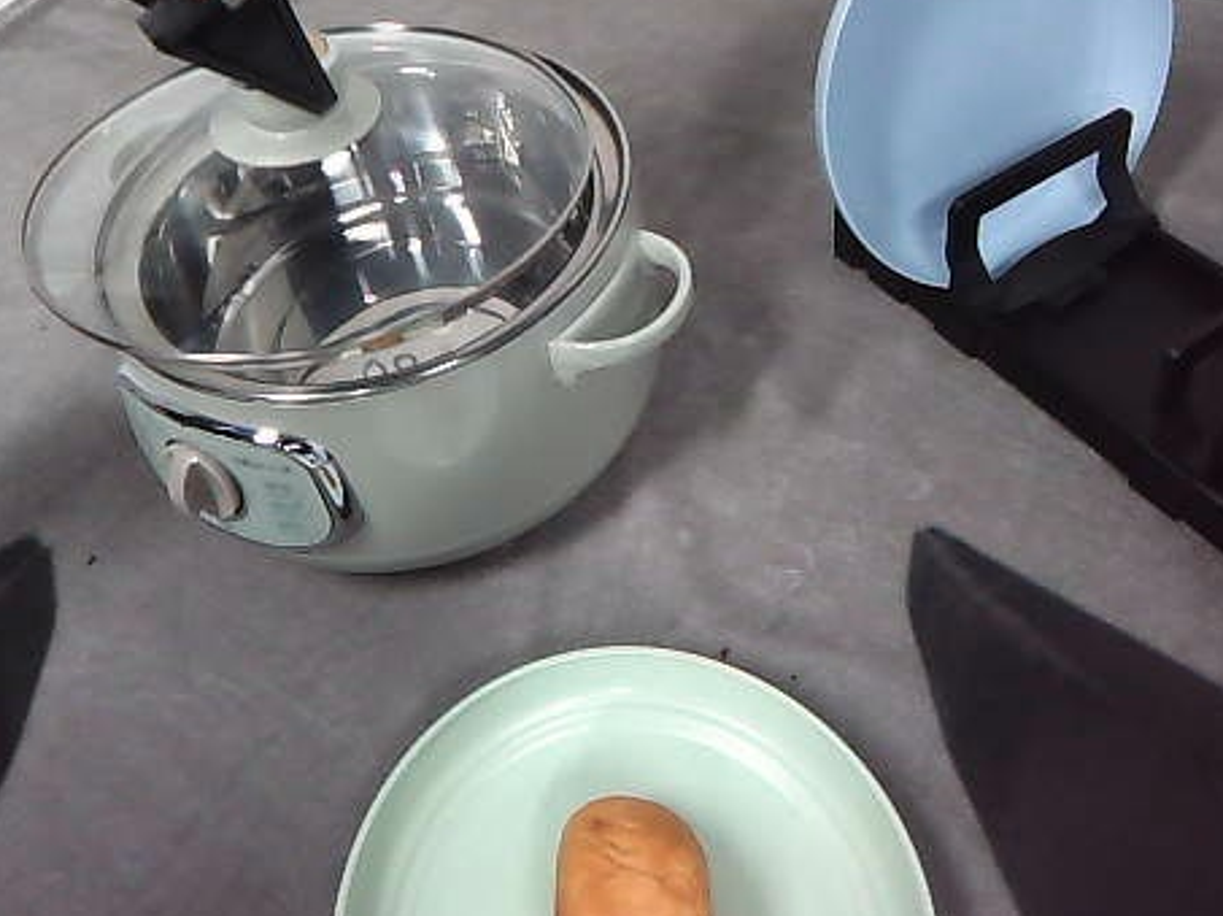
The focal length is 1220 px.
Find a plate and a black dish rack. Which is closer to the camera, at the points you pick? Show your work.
Plate: pixel (811, 852), depth ≈ 43.2 cm
Black dish rack: pixel (1181, 366), depth ≈ 47.9 cm
Compare the depths: 43.2 < 47.9
Answer: plate
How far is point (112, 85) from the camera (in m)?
0.89
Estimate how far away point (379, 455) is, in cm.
47.1
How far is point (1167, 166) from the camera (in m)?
0.64
